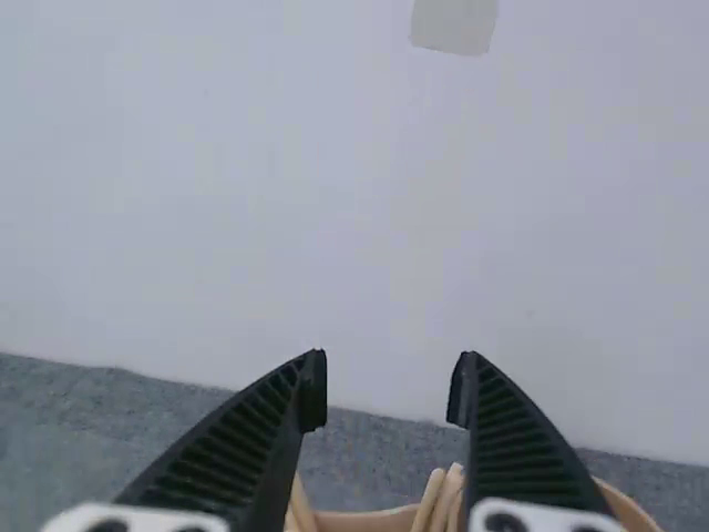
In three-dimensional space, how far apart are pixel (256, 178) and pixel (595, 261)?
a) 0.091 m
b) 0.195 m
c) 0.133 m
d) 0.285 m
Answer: d
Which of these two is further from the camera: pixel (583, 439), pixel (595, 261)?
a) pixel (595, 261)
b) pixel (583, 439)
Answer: b
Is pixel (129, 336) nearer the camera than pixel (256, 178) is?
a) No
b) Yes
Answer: a
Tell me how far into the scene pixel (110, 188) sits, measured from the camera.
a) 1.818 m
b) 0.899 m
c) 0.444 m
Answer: c
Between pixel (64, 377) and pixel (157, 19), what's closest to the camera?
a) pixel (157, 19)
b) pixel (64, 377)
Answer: a
